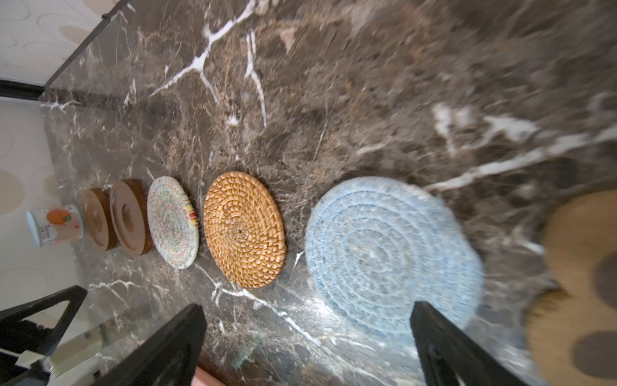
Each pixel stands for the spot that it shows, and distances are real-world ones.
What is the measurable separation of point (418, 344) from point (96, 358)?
87.1 cm

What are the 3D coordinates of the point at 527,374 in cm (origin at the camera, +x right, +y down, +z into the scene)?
(11.4, 8.9, 11.2)

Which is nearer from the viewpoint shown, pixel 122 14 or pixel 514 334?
pixel 514 334

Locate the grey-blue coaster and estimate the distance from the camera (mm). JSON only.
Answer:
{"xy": [394, 254], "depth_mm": 133}

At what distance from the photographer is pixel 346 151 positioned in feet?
0.479

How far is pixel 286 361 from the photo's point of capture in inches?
8.11

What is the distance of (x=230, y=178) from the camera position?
0.662ft

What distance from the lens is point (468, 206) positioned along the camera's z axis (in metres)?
0.116

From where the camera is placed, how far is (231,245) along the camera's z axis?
0.704ft

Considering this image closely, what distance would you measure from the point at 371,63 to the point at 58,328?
39.0 cm

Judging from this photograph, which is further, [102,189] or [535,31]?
[102,189]

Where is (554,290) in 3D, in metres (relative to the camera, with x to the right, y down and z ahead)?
(0.116, 0.044, 0.102)

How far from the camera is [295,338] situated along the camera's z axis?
0.639ft

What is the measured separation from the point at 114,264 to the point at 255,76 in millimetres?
449

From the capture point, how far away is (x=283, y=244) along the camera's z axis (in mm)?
180

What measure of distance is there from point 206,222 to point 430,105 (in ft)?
0.721

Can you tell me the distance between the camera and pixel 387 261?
13.6cm

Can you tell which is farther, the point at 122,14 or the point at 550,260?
the point at 122,14
